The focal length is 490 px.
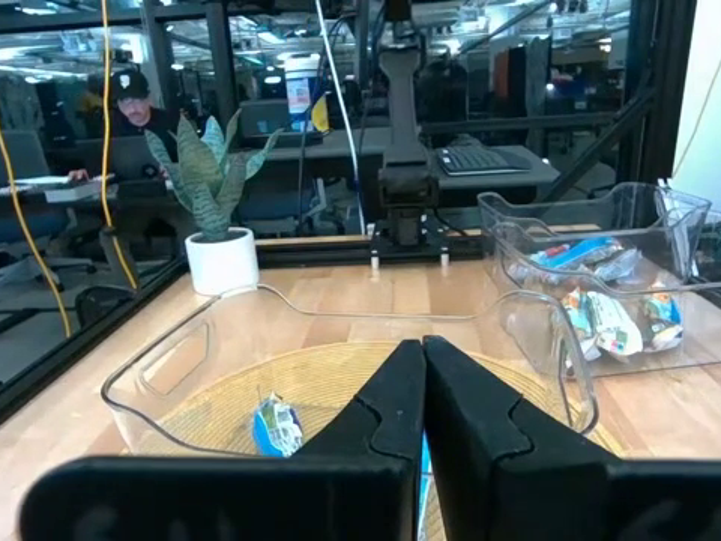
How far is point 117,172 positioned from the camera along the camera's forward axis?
242.5cm

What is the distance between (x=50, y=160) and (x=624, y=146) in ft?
12.003

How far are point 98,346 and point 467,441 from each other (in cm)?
58.9

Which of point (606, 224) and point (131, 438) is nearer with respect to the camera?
point (131, 438)

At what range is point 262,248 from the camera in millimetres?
848

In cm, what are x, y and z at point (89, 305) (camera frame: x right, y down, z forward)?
(-35.6, 4.7, 64.8)

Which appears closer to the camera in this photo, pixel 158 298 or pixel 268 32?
pixel 158 298

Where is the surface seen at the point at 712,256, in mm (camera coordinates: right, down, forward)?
(434, -18, 580)

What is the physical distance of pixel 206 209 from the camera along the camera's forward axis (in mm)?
671

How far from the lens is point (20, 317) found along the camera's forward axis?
305.9 cm

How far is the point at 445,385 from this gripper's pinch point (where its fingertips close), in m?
0.027

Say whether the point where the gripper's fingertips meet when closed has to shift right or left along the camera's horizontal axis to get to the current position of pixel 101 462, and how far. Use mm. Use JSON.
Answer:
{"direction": "left", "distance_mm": 33}

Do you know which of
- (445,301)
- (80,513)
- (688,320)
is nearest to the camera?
(80,513)

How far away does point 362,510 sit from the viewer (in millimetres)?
36

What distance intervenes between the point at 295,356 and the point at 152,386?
0.139 m

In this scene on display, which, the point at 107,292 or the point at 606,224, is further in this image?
the point at 606,224

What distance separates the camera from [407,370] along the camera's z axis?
8.6cm

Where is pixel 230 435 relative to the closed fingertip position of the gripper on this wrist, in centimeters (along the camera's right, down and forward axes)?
(-11.8, 11.2, 28.3)

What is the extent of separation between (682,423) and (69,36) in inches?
157.02

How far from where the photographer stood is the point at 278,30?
1.381 m

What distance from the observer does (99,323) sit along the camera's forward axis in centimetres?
59.0

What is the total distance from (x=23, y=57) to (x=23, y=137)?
67.5 cm

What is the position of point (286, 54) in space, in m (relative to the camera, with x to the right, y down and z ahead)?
(-0.212, -0.617, 1.400)

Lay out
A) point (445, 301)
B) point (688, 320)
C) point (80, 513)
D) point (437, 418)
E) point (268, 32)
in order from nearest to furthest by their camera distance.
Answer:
point (80, 513) < point (437, 418) < point (688, 320) < point (445, 301) < point (268, 32)

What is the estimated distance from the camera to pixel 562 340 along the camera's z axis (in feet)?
1.533

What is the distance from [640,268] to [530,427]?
0.695 m

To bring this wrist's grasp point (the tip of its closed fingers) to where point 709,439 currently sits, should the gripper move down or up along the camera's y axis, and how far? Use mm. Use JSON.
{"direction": "down", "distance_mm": 103}
